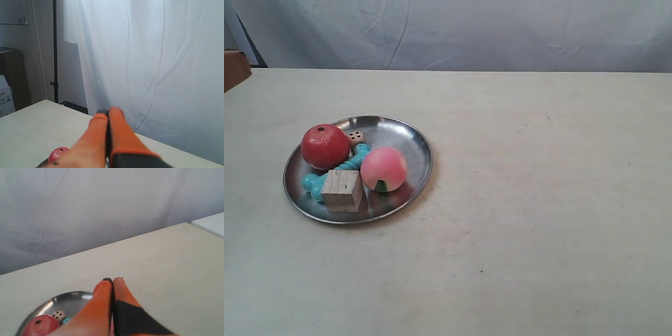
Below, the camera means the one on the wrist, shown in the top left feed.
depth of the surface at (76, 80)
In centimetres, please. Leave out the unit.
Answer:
155.6
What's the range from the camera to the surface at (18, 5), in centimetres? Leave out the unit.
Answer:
181.5
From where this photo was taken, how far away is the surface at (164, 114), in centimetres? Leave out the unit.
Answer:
89.3
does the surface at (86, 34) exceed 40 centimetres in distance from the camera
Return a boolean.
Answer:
true
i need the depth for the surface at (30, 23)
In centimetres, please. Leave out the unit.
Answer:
175.7
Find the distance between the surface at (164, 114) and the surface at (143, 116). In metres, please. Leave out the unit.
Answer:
0.122
